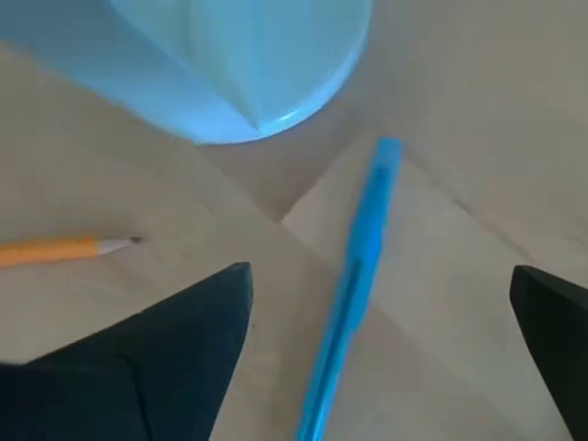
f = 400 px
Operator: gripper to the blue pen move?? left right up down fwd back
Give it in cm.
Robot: 1.1 centimetres to the left, 1.5 centimetres down, 2.4 centimetres forward
